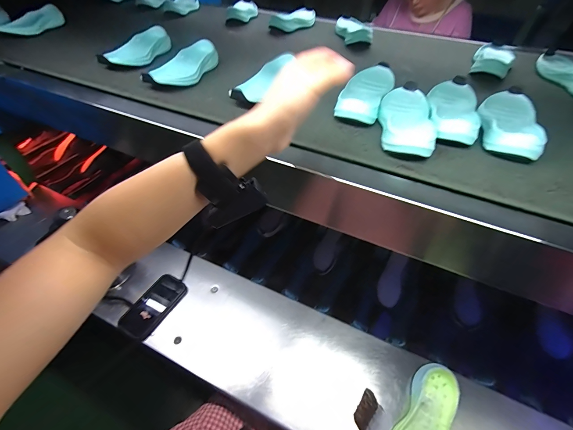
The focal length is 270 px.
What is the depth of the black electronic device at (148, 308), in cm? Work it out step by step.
Opposite edges: (178, 279), (127, 335)
Physical span ≈ 18.4 cm
Span in the image = √((178 - 127)² + (335 - 279)²) = 76 px
Distance from the camera = focal length × physical span / span in the image = 270 × 18.4 / 76 = 65.4 cm
